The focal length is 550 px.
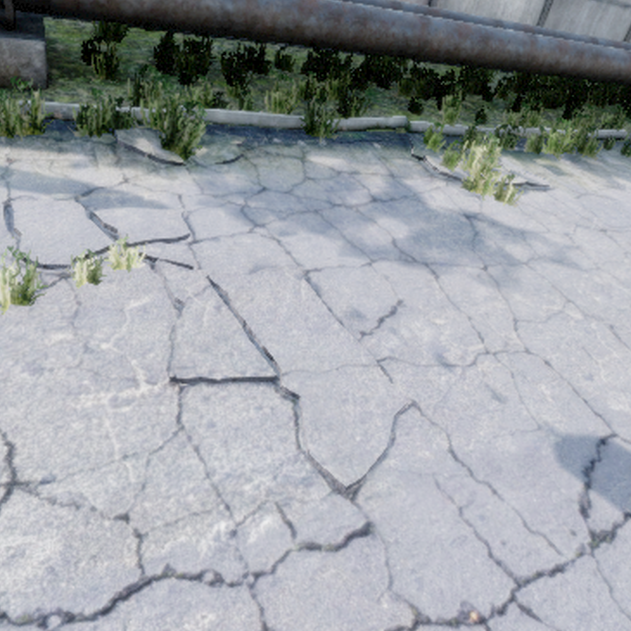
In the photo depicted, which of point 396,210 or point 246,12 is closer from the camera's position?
point 396,210

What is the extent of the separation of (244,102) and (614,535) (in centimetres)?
532

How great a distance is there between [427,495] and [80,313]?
214 cm

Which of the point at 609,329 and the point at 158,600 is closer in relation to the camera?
the point at 158,600

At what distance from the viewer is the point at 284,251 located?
4.18m

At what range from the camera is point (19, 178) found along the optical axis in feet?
14.1

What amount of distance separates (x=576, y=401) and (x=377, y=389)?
1317mm

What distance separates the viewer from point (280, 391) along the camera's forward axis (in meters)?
3.12

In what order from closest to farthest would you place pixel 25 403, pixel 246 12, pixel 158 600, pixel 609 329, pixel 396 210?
1. pixel 158 600
2. pixel 25 403
3. pixel 609 329
4. pixel 396 210
5. pixel 246 12

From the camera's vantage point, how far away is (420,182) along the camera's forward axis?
568 cm

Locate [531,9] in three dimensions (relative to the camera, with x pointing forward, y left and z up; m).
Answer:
(10.52, -4.56, 6.45)

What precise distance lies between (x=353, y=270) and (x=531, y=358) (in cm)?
140

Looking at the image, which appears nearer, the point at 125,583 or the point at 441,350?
the point at 125,583

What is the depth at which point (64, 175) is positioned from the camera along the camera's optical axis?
445 centimetres

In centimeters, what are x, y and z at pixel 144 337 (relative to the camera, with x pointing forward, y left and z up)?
(325, 95, -10)

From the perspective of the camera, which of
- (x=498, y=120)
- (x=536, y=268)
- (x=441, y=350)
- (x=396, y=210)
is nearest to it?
(x=441, y=350)

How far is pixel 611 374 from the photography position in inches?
147

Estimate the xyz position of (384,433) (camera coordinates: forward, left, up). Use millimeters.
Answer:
(2969, -371, -589)

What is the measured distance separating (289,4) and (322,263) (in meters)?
3.71

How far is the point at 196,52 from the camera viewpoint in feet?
23.2

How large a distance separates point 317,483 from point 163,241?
211cm

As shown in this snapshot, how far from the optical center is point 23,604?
2.19 metres

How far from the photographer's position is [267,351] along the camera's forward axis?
10.8 feet
